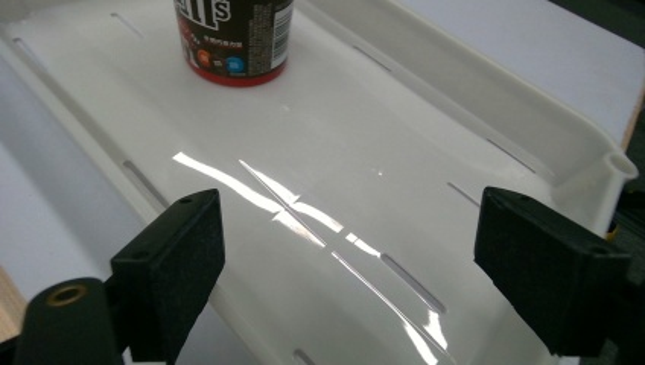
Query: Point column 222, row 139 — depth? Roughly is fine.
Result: It's about 18 cm away.
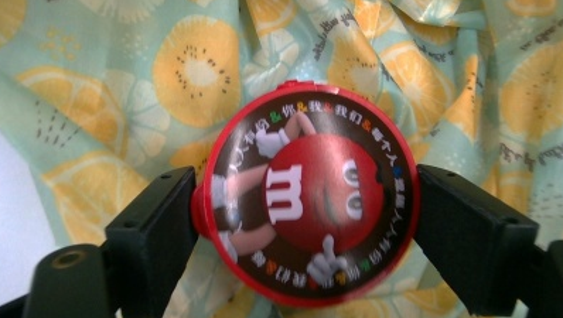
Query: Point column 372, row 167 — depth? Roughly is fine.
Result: It's about 9 cm away.
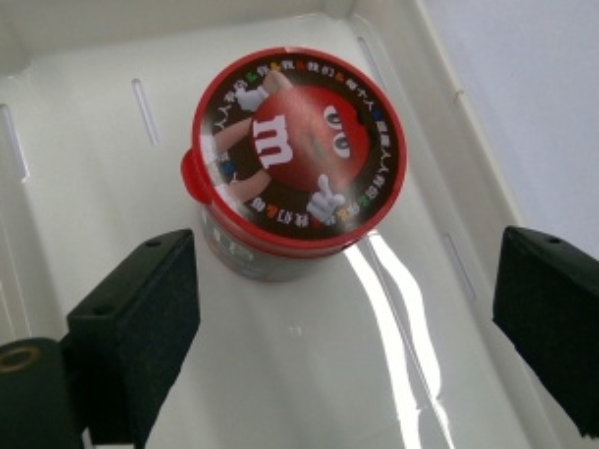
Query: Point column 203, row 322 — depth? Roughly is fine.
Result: It's about 18 cm away.
